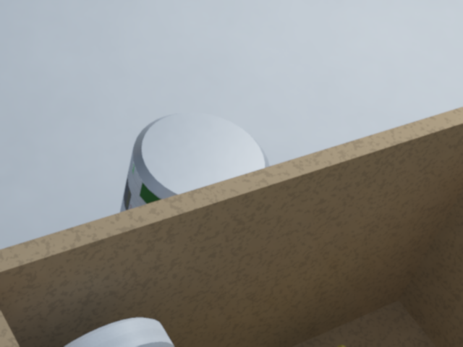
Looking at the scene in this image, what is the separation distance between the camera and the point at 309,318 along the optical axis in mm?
538

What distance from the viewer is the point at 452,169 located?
498 mm

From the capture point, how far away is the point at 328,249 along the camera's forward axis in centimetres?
48.5

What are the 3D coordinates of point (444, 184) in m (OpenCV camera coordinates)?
(0.114, 0.006, 0.506)

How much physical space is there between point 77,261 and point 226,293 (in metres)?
0.110

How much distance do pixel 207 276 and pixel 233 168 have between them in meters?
0.079

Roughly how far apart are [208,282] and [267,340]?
10.3cm

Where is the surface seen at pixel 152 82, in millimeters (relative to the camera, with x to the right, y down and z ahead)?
(-58, -68, 696)

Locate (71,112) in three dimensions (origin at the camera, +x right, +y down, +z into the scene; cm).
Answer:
(-11.1, -4.2, 65.5)

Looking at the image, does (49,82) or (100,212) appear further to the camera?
(49,82)

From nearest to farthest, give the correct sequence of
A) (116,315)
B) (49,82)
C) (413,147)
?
(116,315) → (413,147) → (49,82)

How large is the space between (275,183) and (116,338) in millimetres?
99

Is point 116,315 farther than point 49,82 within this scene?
No

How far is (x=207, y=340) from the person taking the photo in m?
0.484

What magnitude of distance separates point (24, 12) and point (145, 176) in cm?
29.4

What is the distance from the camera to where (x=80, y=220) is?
590 mm

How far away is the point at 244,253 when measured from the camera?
17.21 inches

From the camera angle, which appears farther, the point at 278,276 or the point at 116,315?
the point at 278,276

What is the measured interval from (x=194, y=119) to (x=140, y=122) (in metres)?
0.157

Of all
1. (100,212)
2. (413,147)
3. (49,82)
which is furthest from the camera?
(49,82)

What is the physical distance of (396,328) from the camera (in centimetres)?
58.2

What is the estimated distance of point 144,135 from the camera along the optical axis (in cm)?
49.6

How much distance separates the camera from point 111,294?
15.66 inches
